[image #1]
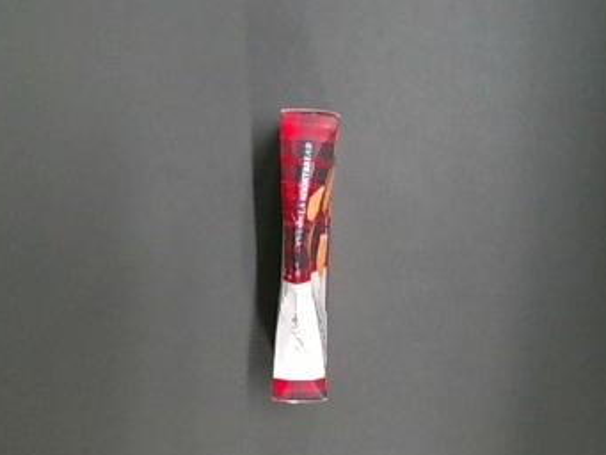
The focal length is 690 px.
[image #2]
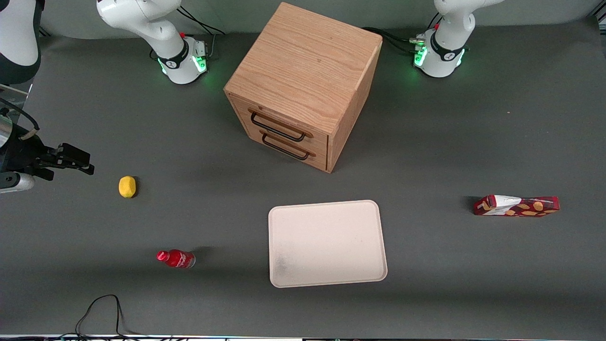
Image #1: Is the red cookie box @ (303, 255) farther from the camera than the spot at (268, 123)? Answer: No
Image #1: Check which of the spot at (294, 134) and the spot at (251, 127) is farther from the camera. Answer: spot at (251, 127)
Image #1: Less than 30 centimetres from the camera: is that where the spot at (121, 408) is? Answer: No
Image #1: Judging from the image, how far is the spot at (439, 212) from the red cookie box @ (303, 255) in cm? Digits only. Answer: 16.6
